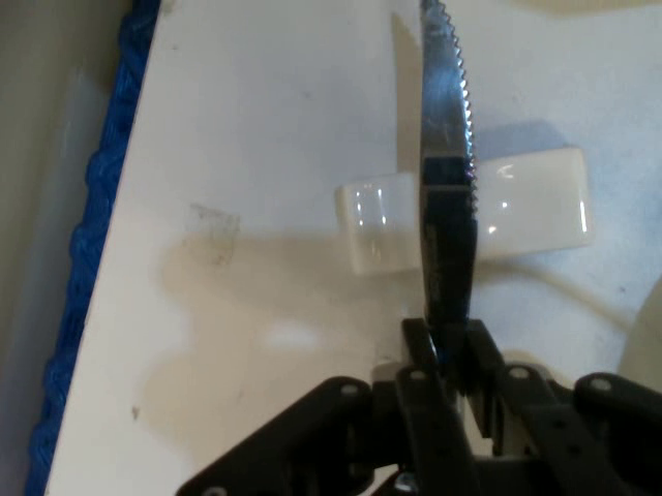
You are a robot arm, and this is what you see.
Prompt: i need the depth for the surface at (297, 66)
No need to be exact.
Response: 9 in

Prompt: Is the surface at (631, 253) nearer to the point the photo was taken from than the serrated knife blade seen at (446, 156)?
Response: no

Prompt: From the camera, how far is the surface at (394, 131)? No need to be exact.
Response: 8 in

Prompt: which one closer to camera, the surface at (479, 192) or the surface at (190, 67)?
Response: the surface at (479, 192)

